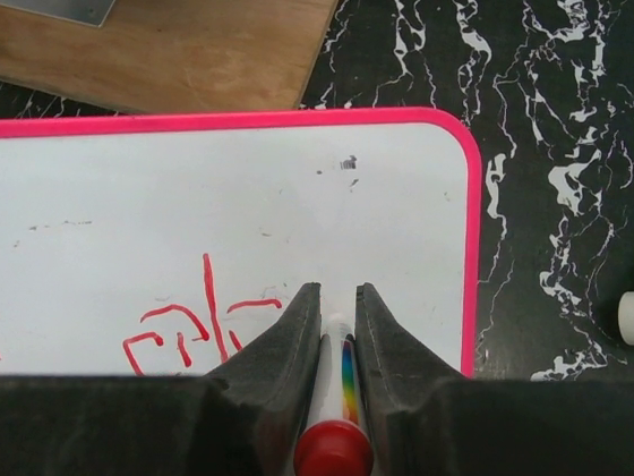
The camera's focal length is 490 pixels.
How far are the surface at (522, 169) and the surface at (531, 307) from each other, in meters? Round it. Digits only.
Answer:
0.10
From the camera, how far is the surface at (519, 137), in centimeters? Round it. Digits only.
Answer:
36
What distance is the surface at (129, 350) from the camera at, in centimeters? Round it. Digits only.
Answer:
18
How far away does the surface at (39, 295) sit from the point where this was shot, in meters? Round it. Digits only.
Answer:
0.17
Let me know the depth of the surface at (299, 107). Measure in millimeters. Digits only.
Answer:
378
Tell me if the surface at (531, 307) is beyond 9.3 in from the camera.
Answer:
yes
